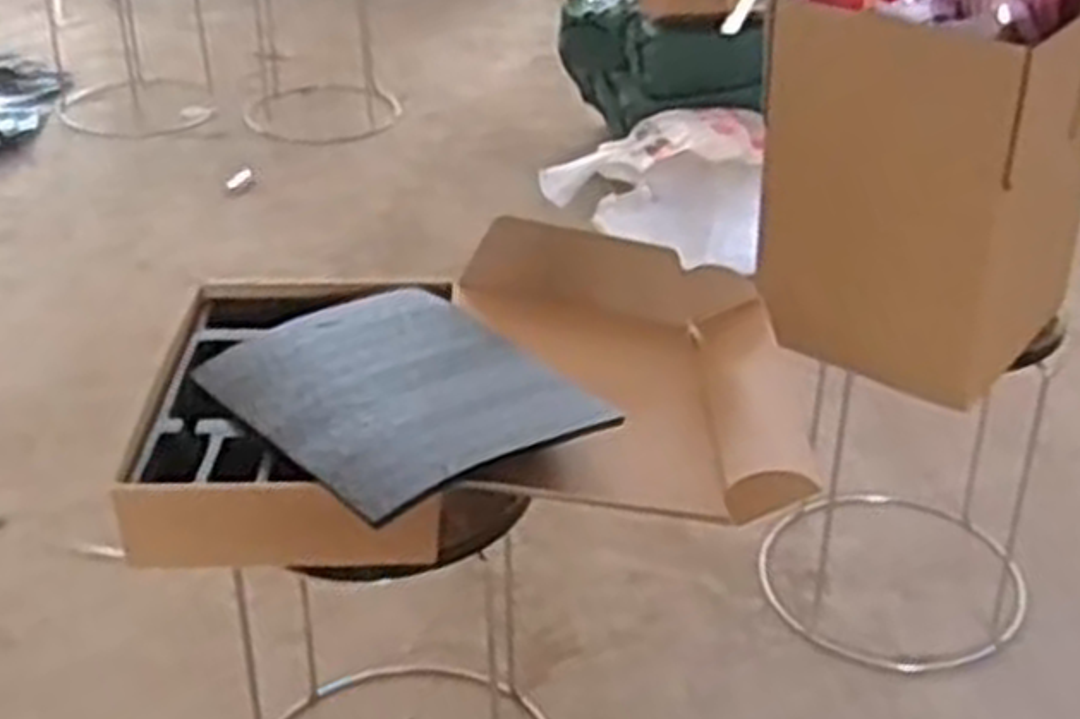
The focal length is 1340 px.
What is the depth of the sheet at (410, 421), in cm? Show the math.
Edge pixels: (198, 372), (622, 416)
Actual size ≈ 38.3 cm
Apparent size = √((622 - 198)² + (416 - 372)²) = 426 px
Distance = focal length × actual size / apparent size = 1340 × 38.3 / 426 = 120.5 cm
